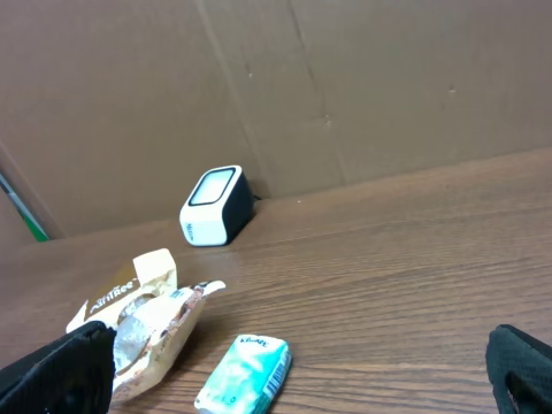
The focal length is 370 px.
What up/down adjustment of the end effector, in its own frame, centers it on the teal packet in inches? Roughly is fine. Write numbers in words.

seven inches down

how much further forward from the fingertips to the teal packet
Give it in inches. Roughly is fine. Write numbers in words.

five inches

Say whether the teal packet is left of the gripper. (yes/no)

yes

